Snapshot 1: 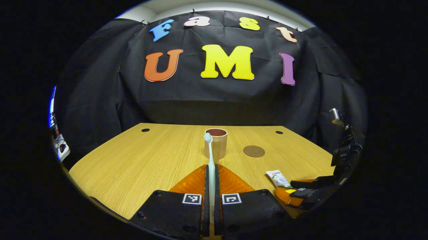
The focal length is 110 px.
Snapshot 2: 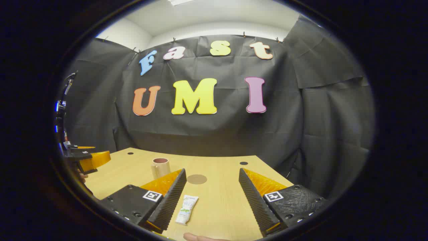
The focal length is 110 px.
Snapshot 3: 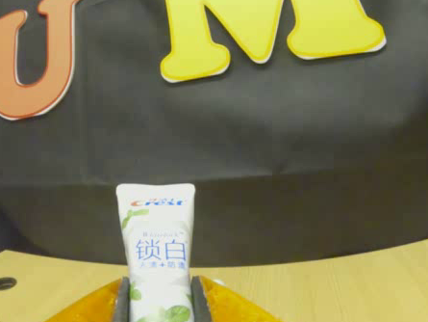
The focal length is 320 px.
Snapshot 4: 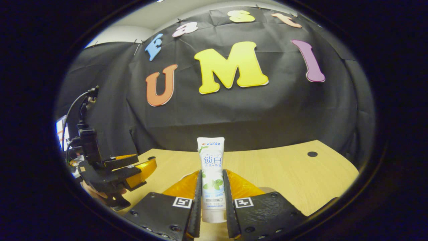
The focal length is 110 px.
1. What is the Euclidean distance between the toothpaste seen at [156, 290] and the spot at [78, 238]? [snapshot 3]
Measured point to point, the toothpaste seen at [156, 290] and the spot at [78, 238] are 0.503 m apart.
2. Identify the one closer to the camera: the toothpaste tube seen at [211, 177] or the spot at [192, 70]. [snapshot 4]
Comparing the toothpaste tube seen at [211, 177] with the spot at [192, 70], the nearer to the camera is the toothpaste tube seen at [211, 177].
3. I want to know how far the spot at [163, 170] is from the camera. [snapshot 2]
The spot at [163, 170] is at a depth of 0.401 m.
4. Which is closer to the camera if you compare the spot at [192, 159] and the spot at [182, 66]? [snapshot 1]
Comparing the spot at [192, 159] and the spot at [182, 66], the smaller distance from the camera belongs to the spot at [192, 159].
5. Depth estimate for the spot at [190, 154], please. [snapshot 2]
The distance from the camera to the spot at [190, 154] is 0.797 m.
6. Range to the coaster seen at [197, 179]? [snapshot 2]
The camera sees the coaster seen at [197, 179] at a depth of 0.434 m.
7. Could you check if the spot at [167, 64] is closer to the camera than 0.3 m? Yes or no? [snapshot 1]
no
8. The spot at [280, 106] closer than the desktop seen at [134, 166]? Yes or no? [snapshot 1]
no
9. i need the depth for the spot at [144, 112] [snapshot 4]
Measured from the camera, the spot at [144, 112] is 0.731 m away.
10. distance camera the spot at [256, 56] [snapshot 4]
Looking through the camera, the spot at [256, 56] is about 0.417 m away.
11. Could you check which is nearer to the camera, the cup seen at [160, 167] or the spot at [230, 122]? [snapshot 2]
For the cup seen at [160, 167] versus the spot at [230, 122], closer to the camera is the cup seen at [160, 167].
